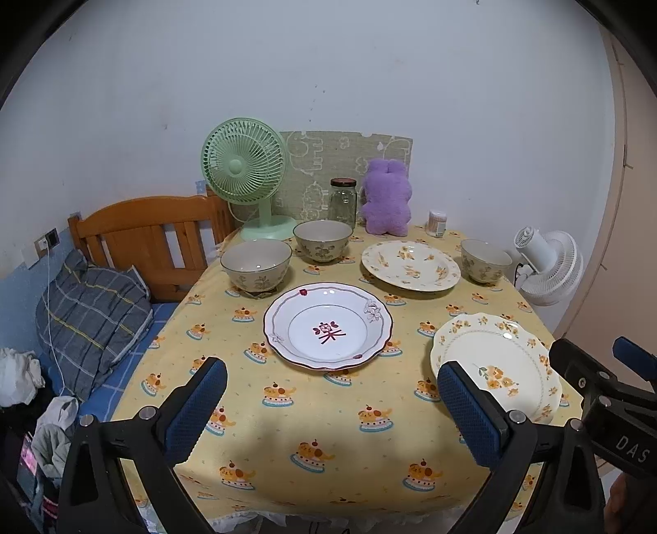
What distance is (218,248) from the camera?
763mm

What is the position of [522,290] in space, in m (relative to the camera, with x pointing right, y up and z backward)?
(0.679, -0.013, -0.716)

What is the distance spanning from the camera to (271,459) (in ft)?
0.68

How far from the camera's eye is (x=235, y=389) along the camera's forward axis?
27.9cm

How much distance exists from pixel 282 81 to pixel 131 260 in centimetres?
90.5

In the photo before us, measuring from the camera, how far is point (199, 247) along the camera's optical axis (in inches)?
31.79

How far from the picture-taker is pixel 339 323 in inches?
14.95

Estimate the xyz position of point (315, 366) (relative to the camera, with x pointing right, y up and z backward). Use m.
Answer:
(-0.018, -0.090, -0.279)

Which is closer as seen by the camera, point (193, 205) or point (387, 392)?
point (387, 392)

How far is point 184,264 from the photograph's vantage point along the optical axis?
852 mm

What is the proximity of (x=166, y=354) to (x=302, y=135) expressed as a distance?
653mm

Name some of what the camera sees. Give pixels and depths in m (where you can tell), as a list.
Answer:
- yellow tablecloth (316,427): 0.244 m
- green fan (242,164): 0.477 m
- red character (327,332): 0.363 m
- glass jar (343,201)
- small pot (436,223): 0.677 m
- white fan (546,267): 0.615 m

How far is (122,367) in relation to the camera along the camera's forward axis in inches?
23.18

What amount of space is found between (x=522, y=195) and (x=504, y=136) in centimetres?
23.0

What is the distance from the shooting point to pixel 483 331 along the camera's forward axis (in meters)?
0.34

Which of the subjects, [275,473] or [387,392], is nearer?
[275,473]

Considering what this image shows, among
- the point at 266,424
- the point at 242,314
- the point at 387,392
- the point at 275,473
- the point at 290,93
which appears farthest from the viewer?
the point at 290,93

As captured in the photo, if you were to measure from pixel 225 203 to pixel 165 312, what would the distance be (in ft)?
1.58
